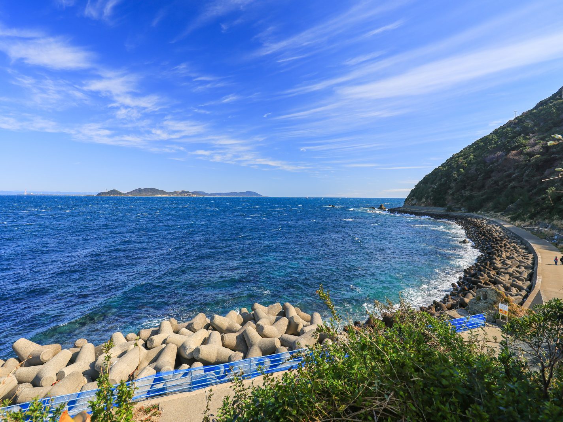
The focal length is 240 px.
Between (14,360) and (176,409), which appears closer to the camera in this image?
(176,409)

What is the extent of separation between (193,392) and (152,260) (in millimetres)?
23562

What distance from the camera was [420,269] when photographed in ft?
81.1

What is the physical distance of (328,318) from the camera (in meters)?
15.4

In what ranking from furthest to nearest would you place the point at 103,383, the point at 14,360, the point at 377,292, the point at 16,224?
the point at 16,224 > the point at 377,292 > the point at 14,360 > the point at 103,383

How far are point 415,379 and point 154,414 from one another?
6119 mm

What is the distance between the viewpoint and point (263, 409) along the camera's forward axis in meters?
3.69

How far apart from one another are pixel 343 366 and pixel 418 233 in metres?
46.0

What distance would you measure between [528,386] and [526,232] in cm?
3798

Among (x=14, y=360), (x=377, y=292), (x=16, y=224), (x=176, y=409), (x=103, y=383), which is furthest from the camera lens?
(x=16, y=224)

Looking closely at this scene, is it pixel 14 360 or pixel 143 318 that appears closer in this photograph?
pixel 14 360

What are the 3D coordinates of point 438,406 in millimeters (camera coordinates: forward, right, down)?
(3257, 2098, 2620)

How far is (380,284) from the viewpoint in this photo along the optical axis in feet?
68.6

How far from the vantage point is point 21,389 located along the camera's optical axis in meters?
7.72

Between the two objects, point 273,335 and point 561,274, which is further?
point 561,274

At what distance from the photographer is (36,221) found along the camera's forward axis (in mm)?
54986

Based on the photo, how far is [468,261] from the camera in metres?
26.9

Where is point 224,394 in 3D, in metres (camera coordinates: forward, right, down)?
(6.57, -1.54, 5.00)

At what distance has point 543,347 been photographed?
506 cm

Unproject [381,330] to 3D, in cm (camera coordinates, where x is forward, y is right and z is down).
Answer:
(670, 275, 329)

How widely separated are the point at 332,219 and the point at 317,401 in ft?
225

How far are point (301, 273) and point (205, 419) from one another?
19.9 metres

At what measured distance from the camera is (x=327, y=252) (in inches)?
1237
